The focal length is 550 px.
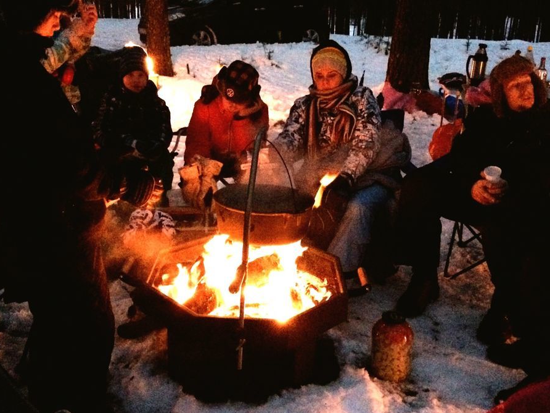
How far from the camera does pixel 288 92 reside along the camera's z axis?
8.91m

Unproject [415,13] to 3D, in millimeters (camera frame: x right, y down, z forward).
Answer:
(1956, -2692, 7502)

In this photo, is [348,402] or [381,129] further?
[381,129]

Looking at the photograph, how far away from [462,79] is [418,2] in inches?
95.9

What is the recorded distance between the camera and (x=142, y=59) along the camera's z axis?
427 cm

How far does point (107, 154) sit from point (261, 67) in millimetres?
6650

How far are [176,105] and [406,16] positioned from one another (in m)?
3.57

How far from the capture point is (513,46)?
12.7 metres

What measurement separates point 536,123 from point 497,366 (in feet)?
5.18

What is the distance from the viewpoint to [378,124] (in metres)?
3.97

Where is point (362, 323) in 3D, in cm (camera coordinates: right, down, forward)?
(57, 76, 361)

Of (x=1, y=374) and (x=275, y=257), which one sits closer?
(x=1, y=374)

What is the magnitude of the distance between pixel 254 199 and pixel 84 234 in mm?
728

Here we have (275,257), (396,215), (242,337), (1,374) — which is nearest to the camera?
(1,374)

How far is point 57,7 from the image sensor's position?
2.02 metres

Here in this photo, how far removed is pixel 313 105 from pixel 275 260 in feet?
4.70

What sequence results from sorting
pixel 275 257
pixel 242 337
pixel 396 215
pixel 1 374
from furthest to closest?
pixel 396 215, pixel 275 257, pixel 242 337, pixel 1 374

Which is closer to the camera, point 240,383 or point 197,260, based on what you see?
point 240,383

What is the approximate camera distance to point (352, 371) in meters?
3.10

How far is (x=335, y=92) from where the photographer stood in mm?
3967

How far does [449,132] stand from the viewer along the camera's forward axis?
4.61m

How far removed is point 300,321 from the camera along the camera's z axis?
2.68 meters

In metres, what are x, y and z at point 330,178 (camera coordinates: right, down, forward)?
(0.32, -0.16, 3.13)
